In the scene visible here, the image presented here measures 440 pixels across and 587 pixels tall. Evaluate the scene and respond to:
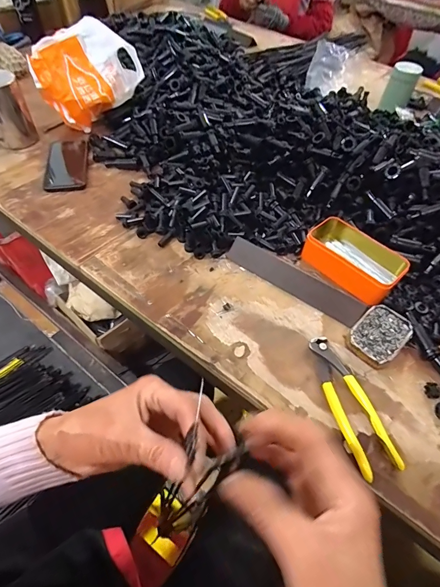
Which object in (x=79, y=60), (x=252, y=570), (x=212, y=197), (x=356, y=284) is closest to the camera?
(x=252, y=570)

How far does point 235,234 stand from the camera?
0.534 metres

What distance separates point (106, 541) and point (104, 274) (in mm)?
337

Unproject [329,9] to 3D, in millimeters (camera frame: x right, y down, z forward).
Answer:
(427, -1112, 1300)

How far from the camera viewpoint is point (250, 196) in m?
0.583

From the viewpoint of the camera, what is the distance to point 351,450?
36.8cm

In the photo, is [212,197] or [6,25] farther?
[6,25]

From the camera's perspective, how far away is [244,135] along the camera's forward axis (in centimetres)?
63.9

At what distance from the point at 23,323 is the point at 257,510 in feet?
4.268

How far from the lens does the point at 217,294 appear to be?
1.613 ft

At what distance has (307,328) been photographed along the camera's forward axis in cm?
46.7

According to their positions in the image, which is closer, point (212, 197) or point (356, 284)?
point (356, 284)

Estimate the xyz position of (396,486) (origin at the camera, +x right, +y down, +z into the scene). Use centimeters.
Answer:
(18.5, 20.3, 35.0)

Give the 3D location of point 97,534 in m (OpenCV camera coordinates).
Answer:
(-0.144, 0.284, 0.392)

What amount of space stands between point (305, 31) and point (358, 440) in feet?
5.107

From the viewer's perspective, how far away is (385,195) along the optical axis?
22.77 inches

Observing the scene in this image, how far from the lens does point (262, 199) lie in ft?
1.934

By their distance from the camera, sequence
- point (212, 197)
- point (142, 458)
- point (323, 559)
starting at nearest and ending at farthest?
point (323, 559) < point (142, 458) < point (212, 197)

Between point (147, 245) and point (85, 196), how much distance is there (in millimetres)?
171

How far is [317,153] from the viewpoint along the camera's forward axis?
60.8cm

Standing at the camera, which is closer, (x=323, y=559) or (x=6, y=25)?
(x=323, y=559)

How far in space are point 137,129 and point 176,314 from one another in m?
0.447

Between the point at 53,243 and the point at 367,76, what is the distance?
3.516 feet
